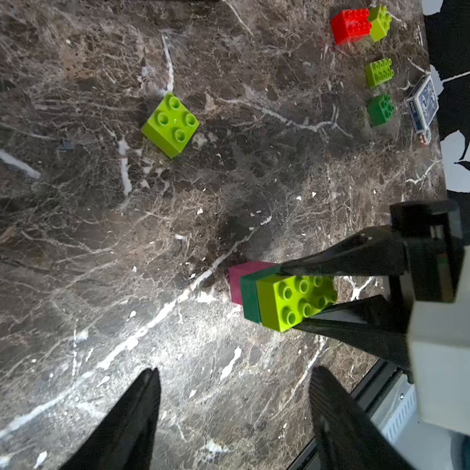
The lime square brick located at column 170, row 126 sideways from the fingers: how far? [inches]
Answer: 1.8in to the left
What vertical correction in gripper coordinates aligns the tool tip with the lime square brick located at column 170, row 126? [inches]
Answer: 2.4in up
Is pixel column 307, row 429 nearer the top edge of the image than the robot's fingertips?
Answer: Nope
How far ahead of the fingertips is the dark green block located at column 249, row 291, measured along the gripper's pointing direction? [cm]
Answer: 9.3cm
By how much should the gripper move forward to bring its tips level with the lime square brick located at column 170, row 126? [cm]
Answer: 14.8cm
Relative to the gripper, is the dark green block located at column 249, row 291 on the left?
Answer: Nope
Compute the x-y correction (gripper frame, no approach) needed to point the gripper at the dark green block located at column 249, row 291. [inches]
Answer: 0.5in to the right, 1.6in down
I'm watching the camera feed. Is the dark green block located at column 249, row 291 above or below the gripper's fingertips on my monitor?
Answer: Above
